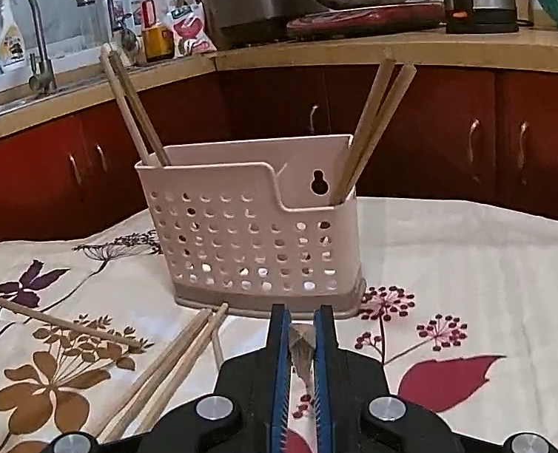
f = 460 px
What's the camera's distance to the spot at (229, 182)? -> Its depth is about 13.9 inches.
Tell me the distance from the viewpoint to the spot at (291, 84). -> Approximately 36.5 inches.
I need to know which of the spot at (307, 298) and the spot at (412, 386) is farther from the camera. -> Looks like the spot at (307, 298).
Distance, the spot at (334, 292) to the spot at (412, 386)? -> The distance is about 4.3 inches.
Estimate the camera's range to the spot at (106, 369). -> 14.5 inches.
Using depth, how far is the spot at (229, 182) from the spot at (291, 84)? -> Best guess: 24.9 inches.
